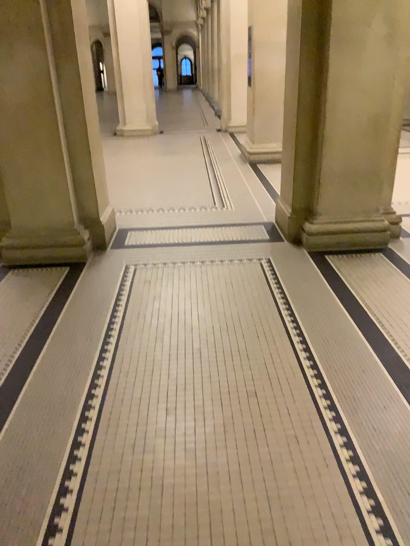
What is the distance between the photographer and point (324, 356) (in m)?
2.54

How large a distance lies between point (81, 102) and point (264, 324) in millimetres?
2325

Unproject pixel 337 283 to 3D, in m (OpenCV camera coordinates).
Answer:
(1.00, 0.13, 3.41)

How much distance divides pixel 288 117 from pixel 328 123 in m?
0.56

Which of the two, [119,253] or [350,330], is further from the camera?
[119,253]

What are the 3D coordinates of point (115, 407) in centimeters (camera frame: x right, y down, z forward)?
(-43, 69, 221)

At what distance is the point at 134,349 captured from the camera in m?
2.66

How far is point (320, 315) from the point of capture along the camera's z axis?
297 cm

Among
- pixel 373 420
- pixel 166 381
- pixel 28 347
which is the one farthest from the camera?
pixel 28 347

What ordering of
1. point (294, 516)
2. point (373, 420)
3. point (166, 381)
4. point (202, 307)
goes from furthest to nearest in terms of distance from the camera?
1. point (202, 307)
2. point (166, 381)
3. point (373, 420)
4. point (294, 516)

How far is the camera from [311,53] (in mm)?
3605

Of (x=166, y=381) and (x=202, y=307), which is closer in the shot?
(x=166, y=381)

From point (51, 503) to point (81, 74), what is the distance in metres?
3.09

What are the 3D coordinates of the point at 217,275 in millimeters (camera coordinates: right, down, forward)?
(109, 65, 3600)

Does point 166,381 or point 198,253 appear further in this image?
point 198,253

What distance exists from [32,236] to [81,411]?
6.97 feet

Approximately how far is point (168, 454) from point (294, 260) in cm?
231

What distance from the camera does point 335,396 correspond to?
2.21 m

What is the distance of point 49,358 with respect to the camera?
2.61 metres

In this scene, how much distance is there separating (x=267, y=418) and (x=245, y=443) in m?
0.19

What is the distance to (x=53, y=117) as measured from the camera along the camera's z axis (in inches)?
139

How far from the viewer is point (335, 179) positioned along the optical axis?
12.5 ft

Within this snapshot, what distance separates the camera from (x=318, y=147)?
382cm
